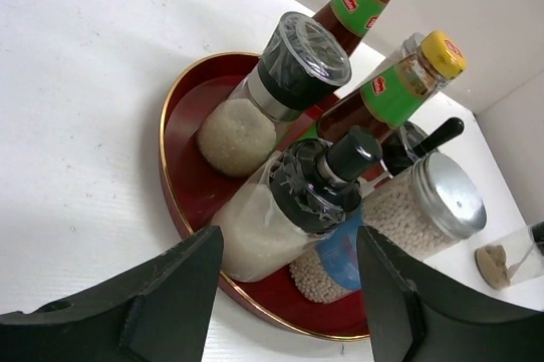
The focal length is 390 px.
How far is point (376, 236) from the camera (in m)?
0.130
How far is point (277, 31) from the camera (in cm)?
25.2
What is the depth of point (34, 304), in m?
0.211
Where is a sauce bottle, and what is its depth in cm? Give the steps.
Pixel: (382, 104)
Endpoints: (372, 79), (404, 122)
Apparent span = √((404 - 372)² + (122 - 79)²) = 54 px
Actual span ≈ 3.7 cm
Depth = focal length · actual span / apparent span = 390 · 3.7 / 54 = 26.7 cm
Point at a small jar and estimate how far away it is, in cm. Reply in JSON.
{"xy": [427, 210], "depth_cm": 23.4}
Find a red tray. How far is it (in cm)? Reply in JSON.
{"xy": [273, 298], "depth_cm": 30.6}
